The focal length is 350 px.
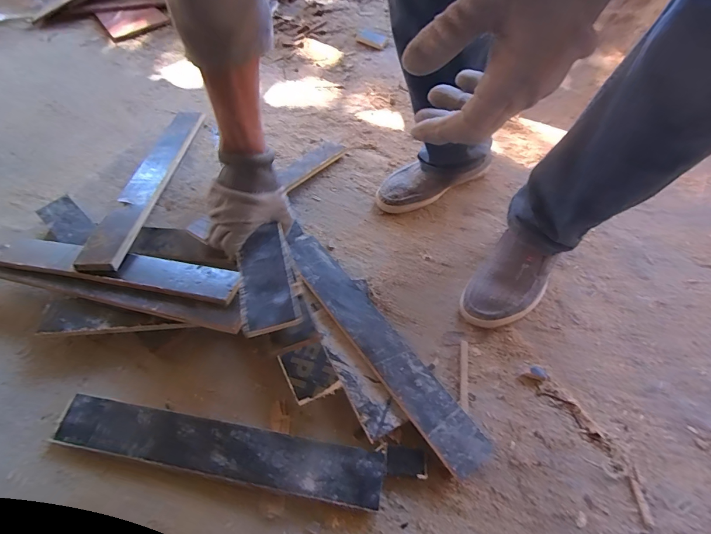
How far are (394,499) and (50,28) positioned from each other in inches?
80.48

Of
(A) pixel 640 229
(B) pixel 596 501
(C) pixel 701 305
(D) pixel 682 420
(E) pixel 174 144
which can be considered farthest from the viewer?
(E) pixel 174 144

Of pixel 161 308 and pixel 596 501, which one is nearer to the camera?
pixel 596 501

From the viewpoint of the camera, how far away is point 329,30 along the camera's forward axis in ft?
3.943

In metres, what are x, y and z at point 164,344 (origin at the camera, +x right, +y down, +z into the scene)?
(-0.293, 0.119, 0.545)

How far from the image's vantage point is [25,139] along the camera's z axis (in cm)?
93.3

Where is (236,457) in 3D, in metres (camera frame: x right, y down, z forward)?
(-0.149, 0.239, 0.444)

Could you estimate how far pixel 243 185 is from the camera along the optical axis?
466 millimetres

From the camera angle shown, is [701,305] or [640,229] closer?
[701,305]

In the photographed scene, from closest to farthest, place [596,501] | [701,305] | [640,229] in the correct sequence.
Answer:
1. [596,501]
2. [701,305]
3. [640,229]

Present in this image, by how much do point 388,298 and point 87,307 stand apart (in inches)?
18.56

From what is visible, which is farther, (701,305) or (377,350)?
(701,305)

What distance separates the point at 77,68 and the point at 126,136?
560 mm

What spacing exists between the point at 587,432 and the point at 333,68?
109.6 cm

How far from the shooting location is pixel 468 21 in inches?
8.54

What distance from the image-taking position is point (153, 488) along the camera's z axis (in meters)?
0.429

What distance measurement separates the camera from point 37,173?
83.6 cm

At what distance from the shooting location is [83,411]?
0.481 meters

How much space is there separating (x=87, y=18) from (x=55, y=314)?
1.536m

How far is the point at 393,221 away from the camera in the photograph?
69.6 cm

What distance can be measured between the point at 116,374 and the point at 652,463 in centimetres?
72.6

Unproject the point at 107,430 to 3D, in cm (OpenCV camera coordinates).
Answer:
(-32.6, 21.5, 46.6)

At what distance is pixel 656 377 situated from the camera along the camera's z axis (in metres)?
0.498
